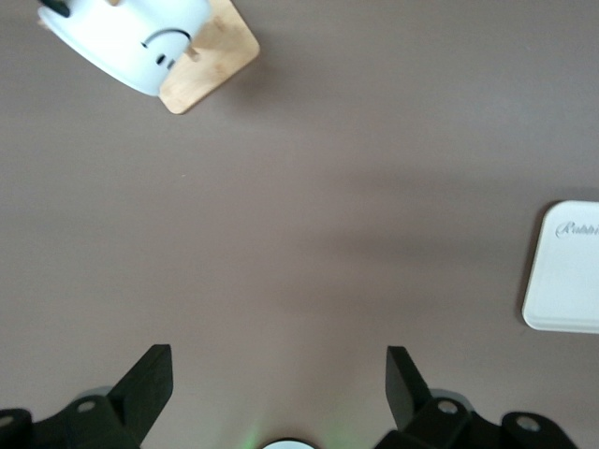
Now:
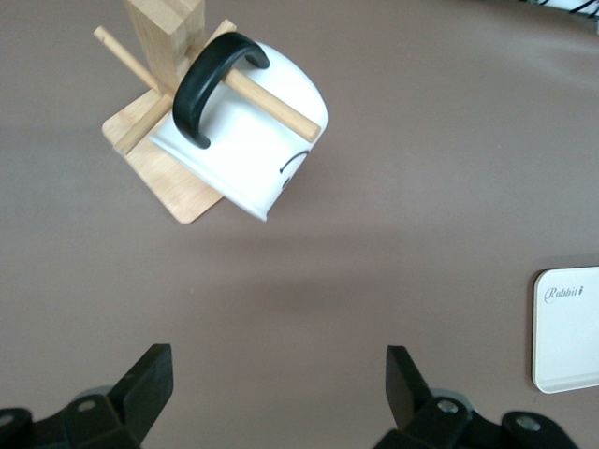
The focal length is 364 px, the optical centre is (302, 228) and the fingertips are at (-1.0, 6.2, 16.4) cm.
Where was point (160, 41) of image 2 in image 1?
out of view
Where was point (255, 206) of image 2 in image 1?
[129, 80]
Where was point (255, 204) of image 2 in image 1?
[128, 78]
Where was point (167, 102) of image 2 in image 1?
out of view
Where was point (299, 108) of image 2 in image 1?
out of view
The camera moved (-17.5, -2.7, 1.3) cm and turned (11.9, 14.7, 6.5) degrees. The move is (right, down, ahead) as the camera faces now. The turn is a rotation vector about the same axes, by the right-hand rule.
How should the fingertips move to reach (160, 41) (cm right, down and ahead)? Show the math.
Match in image 1: out of view, so can't triangulate
Depth by eye ≈ 16.9 cm
Right of the camera ≈ -6.7 cm
Down from the camera ≈ -8.8 cm
From the fingertips = (right, down, depth) - fingertips = (-6.7, -8.8, 16.9) - (-1.0, 6.2, 16.4) = (-5.7, -15.0, 0.5) cm
Would the fingertips close on that exact spot? no
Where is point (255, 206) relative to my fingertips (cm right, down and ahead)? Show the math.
Match in image 1: (129, 80)
Lens distortion: small
With the camera's turn undone = (129, 80) rotated by (-11.9, -14.7, -6.5) degrees = (-3, 172)
Disparity in x = -3 - 255 = -258 px
Pixels from centre = -3 - 302 = -305 px
Depth = (focal length * move right - pixels from centre * move ahead) / disparity = (364 * (-17.5) - (-305) * 1.3) / (-258) = (-6370 - (-396.5)) / (-258) = -5973.5 / (-258) = 23.2 cm
Right of the camera = (x - centre x) * depth / focal length = (255 - 302) * 23.2 / 364 = -3.0 cm
Down from the camera = (y - centre y) * depth / focal length = (206 - 228) * 23.2 / 364 = -1.4 cm
From the fingertips = (right, down, depth) - fingertips = (-3.0, -1.4, 23.2) - (-1.0, 6.2, 16.4) = (-2.0, -7.6, 6.8) cm
Would the fingertips close on that exact spot? no
